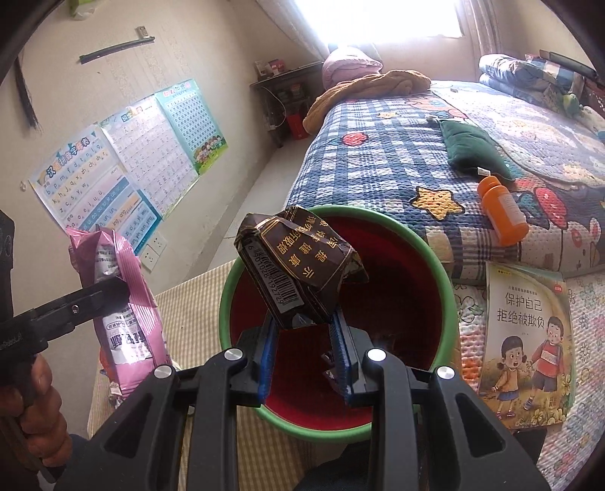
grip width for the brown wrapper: 0.046m.
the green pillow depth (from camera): 0.382m.
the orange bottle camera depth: 0.261m.
